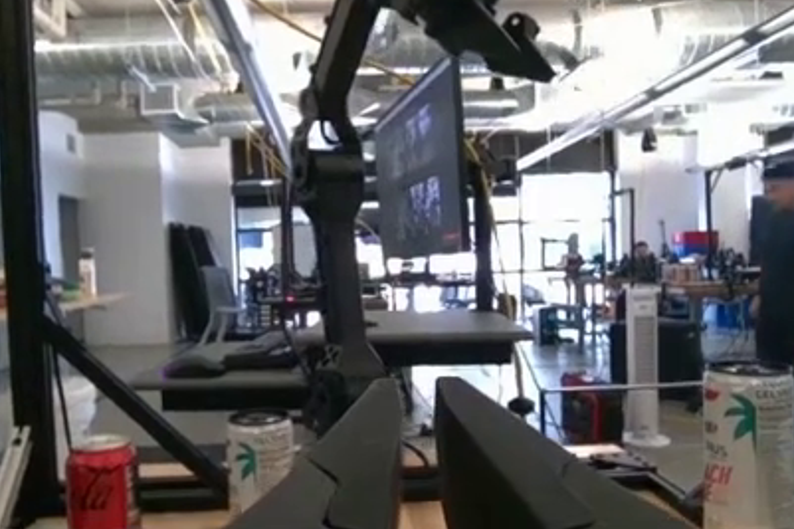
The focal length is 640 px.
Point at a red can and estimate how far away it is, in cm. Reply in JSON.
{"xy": [101, 476], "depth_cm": 57.2}
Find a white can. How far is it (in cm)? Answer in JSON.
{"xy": [749, 389], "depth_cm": 44.1}
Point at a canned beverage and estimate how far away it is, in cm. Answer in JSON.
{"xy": [260, 428], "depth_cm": 53.7}
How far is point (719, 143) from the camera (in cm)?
525.7
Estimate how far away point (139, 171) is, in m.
5.27
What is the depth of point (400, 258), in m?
1.50
